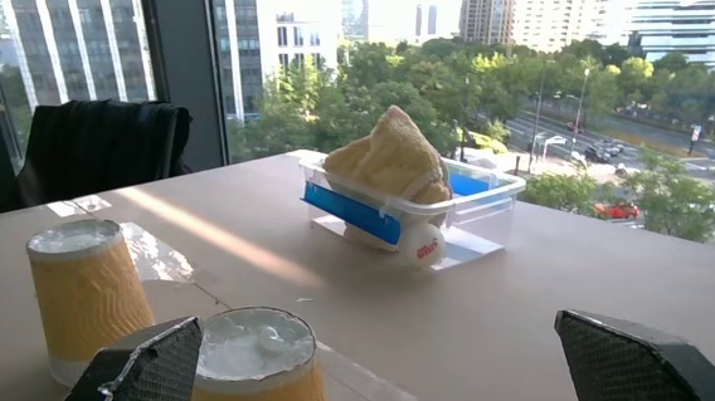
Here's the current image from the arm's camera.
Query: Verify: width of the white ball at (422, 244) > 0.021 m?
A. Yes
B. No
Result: A. Yes
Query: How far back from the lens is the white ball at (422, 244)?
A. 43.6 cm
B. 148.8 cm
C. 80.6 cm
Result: A. 43.6 cm
